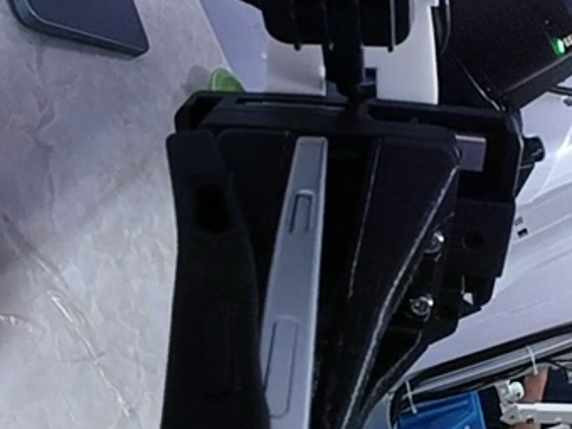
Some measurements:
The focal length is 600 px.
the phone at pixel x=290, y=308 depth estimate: 4 in
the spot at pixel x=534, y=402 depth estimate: 51 in
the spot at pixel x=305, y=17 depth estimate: 5 in
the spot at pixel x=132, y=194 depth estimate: 12 in
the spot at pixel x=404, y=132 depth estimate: 6 in
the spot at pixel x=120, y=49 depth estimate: 14 in
